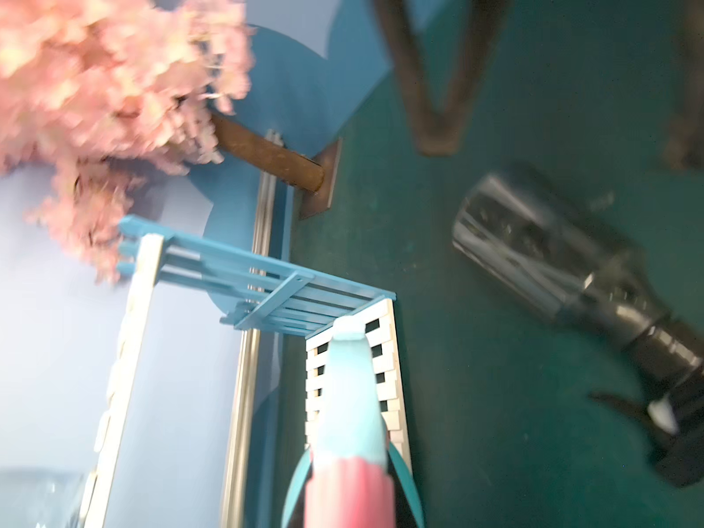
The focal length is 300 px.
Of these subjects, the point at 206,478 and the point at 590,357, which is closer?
the point at 590,357

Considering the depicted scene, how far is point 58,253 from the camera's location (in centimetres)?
47.7

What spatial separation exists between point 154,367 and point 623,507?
616mm

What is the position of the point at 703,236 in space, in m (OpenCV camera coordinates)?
(0.217, -0.016, 0.181)

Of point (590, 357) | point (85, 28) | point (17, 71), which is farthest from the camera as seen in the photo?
point (85, 28)

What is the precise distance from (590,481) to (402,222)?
29.7cm

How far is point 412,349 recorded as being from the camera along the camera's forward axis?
0.338m

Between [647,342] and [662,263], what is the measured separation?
6.3cm

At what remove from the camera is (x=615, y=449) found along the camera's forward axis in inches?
7.37

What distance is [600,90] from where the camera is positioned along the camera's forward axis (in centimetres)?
24.6

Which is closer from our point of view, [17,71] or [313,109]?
[17,71]

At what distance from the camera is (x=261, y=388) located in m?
0.565

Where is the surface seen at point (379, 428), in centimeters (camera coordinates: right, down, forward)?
(0.6, 3.6, 6.8)

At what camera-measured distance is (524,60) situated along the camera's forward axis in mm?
309

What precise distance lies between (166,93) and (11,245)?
1.050 ft

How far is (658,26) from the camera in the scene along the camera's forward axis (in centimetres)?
22.6

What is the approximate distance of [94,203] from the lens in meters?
0.488

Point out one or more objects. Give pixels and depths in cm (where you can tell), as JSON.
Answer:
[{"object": "teal bottle", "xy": [349, 388], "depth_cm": 7.4}, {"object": "dark smoky bottle", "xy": [545, 255]}]
